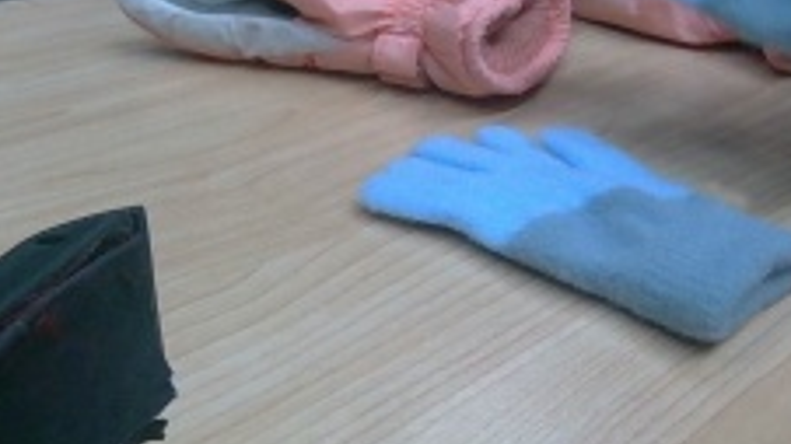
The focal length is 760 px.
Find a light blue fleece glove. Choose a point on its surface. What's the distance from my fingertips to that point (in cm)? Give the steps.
Where the fingertips would meet: pixel (523, 264), depth ~ 11.4 cm
Light blue fleece glove: pixel (554, 201), depth ~ 23.6 cm
Ahead = object depth - fingertip depth = 23.6 - 11.4 = 12.2 cm
Right of the fingertips ~ 2.0 cm
Down from the fingertips ~ -1.2 cm
Distance = sqrt(ahead**2 + right**2 + down**2) = sqrt(12.2**2 + 2.0**2 + (-1.2)**2) = 12.4 cm
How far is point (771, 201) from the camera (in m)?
0.264
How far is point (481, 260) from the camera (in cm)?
22.9
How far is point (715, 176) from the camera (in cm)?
27.8
